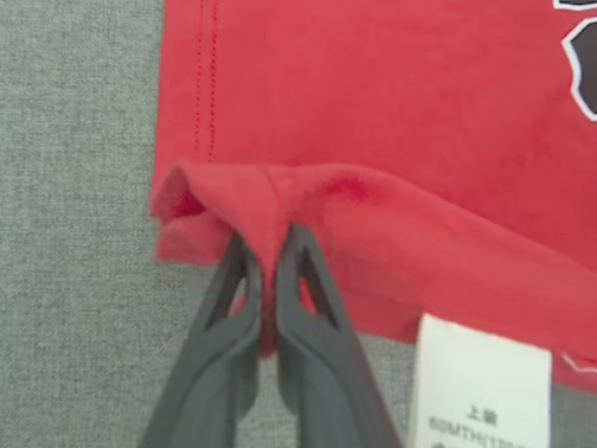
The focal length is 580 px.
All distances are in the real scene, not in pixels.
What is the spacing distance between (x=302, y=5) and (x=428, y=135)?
6.2cm

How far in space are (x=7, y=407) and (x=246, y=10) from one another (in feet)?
0.47

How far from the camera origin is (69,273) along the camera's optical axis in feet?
0.55

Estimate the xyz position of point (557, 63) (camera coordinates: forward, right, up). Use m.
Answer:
(0.208, 0.092, 0.058)

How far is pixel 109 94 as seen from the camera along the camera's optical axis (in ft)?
0.59

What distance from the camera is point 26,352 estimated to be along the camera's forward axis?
0.535ft

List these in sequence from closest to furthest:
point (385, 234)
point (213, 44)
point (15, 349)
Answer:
point (385, 234), point (15, 349), point (213, 44)

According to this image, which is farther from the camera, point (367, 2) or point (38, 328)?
point (367, 2)

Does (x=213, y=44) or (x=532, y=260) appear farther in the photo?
(x=213, y=44)

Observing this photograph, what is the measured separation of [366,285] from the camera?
135 millimetres

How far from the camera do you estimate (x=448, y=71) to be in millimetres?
200

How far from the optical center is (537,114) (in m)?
0.20

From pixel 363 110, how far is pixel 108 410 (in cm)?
12.1

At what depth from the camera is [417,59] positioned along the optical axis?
0.20 metres

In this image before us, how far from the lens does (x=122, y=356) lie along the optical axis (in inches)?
6.59

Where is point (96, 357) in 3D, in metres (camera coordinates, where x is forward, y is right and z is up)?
(0.166, -0.059, -0.038)

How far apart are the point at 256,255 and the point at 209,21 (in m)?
0.12

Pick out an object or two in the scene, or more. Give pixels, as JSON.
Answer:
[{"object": "white care label", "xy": [485, 421]}]
